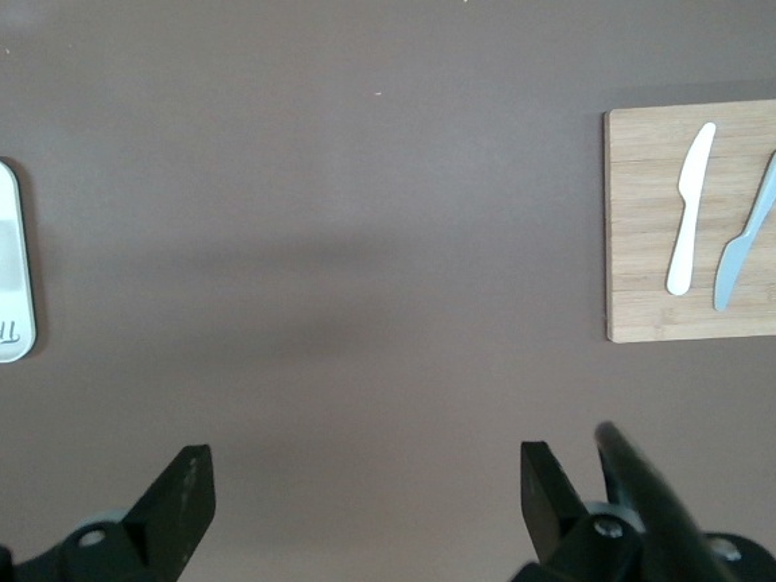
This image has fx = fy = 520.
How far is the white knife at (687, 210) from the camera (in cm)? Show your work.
Physical span: about 16.7 cm
Edge pixels: (674, 294), (702, 127)
Span in the image = sqrt((702 - 674)^2 + (294 - 127)^2) = 169 px
Distance from the camera = focal length * physical span / span in the image = 520 * 16.7 / 169 = 51.4 cm
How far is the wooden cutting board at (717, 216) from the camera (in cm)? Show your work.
Physical span: about 23.5 cm
Edge pixels: (716, 104), (719, 335)
Span in the image = sqrt((719 - 716)^2 + (335 - 104)^2) = 231 px
Distance from the camera = focal length * physical span / span in the image = 520 * 23.5 / 231 = 52.9 cm
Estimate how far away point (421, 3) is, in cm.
51.6
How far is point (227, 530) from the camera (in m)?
0.583
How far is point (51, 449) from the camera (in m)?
0.578
